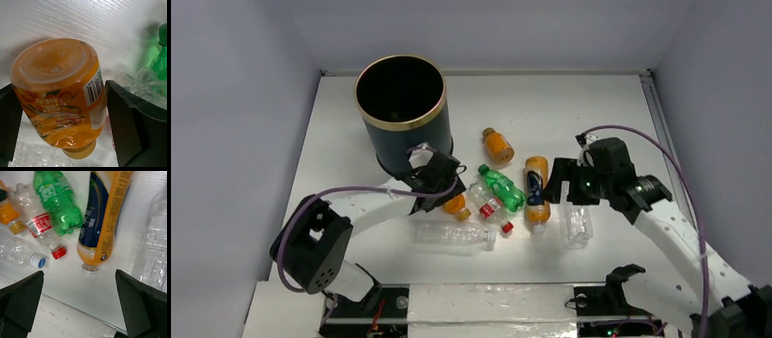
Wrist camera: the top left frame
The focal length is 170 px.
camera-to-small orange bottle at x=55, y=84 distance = 10 cm
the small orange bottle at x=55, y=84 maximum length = 11 cm
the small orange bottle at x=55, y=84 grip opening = 6 cm
